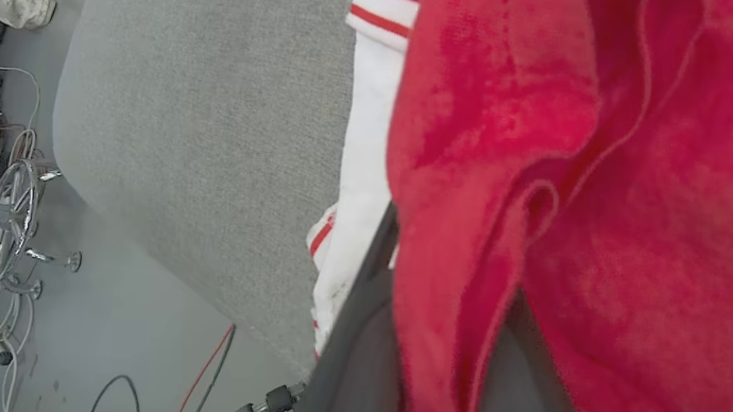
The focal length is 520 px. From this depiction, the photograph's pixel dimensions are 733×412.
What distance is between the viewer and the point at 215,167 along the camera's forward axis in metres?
0.297

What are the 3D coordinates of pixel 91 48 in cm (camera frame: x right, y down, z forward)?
(-23.0, -13.3, 44.5)

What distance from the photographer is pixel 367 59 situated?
185 mm

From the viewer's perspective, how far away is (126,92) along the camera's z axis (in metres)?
0.387

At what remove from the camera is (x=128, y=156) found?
37.8 centimetres

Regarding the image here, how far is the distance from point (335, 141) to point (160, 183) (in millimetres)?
163

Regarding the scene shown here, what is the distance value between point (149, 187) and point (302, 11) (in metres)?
0.170

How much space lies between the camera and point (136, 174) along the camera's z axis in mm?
367

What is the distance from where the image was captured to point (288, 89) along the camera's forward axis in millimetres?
254

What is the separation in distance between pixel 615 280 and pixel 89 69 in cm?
45.1

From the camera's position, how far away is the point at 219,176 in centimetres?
29.4

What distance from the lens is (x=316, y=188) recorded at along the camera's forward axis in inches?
9.27

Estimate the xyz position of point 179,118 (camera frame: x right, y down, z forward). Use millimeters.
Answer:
(-115, -55, 330)

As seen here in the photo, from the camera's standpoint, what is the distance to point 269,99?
26.3 cm

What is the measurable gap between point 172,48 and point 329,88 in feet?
0.539

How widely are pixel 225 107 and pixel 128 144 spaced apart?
12.5 centimetres

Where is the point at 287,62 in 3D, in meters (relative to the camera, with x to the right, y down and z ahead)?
(-0.039, -0.071, 0.256)

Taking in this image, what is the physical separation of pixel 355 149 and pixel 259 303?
11.1 centimetres
